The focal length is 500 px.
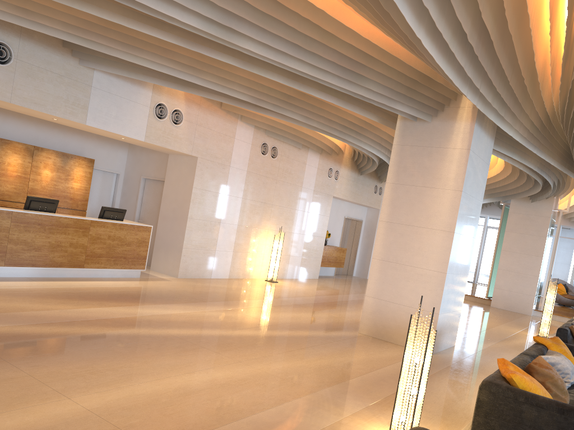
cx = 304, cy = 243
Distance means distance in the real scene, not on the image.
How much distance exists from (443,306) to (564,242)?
17238 mm

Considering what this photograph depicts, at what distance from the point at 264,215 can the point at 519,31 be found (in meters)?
8.22

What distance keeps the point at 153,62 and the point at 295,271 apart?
7930 millimetres

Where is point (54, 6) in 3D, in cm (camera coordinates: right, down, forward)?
(-316, -300, 629)

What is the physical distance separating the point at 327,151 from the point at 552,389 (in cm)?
1047

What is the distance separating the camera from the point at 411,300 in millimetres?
7710

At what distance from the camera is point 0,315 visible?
18.4 feet

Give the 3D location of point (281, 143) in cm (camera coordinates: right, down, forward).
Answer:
(-59, -257, 1271)

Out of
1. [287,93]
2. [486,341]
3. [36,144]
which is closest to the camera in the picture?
[287,93]

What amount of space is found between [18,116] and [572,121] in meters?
10.2

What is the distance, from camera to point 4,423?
10.6 ft

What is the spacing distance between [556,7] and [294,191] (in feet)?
29.1

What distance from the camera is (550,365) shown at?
203 inches

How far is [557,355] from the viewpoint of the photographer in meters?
5.78

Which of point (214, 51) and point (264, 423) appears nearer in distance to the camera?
point (264, 423)

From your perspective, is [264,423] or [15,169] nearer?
[264,423]

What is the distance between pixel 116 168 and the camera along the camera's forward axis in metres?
11.8

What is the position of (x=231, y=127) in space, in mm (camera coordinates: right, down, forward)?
(-1632, -2603, 11114)

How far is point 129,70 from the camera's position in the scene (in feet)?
26.8

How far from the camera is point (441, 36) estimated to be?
16.8 feet

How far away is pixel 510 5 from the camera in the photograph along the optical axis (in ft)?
15.3

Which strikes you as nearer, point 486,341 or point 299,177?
point 486,341

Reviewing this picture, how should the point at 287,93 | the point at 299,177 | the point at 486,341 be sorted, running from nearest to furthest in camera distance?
the point at 287,93
the point at 486,341
the point at 299,177
